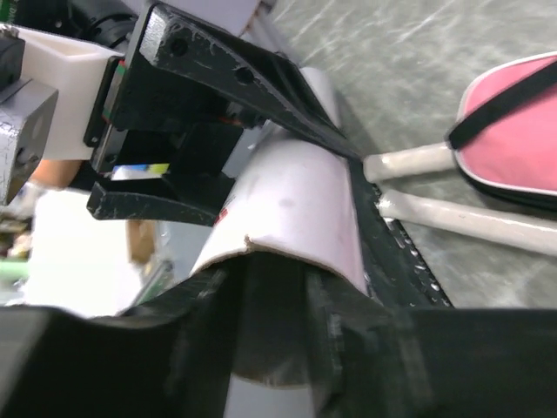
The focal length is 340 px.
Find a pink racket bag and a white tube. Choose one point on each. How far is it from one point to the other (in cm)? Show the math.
Pink racket bag: at (501, 139), depth ≈ 25.5 cm
White tube: at (526, 232), depth ≈ 25.2 cm
Offset in the image plane ≈ 7.2 cm
Depth offset = 25.5 − 25.2 = 0.3 cm
Straight-line distance = √(offset in the image plane² + depth offset²) = √(7.2² + 0.3²) = 7.2 cm
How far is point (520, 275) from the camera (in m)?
0.271
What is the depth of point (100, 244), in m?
2.444
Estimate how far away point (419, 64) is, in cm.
37.2
